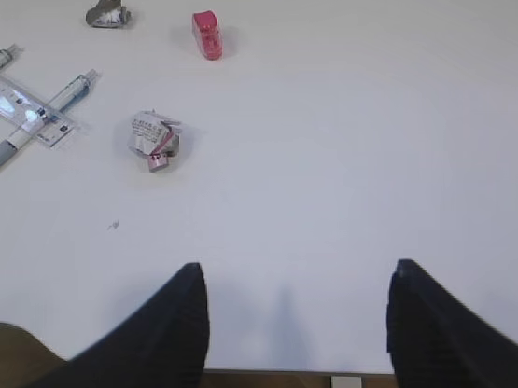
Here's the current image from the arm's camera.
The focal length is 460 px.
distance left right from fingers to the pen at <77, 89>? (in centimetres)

left: 18.2

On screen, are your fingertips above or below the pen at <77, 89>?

below

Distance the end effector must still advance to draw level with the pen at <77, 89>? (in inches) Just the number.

11.7

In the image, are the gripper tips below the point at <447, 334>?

no

